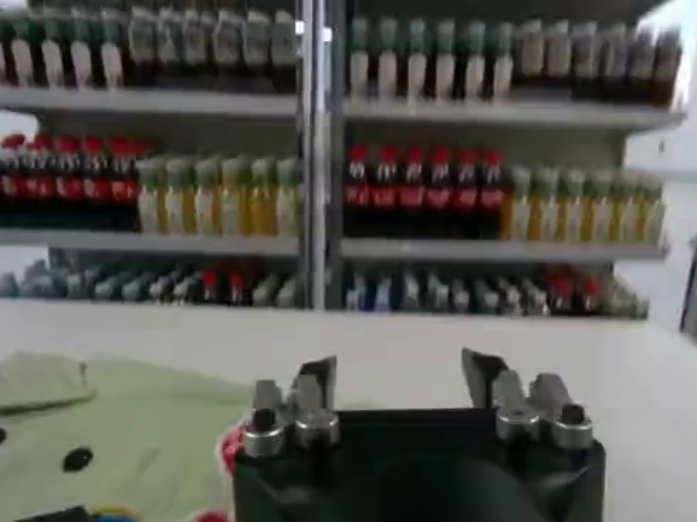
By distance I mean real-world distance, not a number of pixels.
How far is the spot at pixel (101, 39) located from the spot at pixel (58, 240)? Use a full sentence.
The spot at pixel (101, 39) and the spot at pixel (58, 240) sit about 36.5 cm from each other.

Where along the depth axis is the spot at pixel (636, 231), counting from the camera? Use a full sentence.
Seen from the camera, the spot at pixel (636, 231) lies at a depth of 84.2 cm.

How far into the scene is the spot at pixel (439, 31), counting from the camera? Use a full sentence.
Measured from the camera, the spot at pixel (439, 31) is 78.5 cm away.

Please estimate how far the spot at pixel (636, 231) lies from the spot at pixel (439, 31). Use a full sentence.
As the crow flies, the spot at pixel (636, 231) to the spot at pixel (439, 31) is 51.6 cm.

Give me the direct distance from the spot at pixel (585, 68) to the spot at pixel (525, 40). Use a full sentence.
Measured point to point, the spot at pixel (585, 68) and the spot at pixel (525, 40) are 11.9 cm apart.

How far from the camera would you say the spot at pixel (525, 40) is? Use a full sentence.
The spot at pixel (525, 40) appears at a camera distance of 79.1 cm.

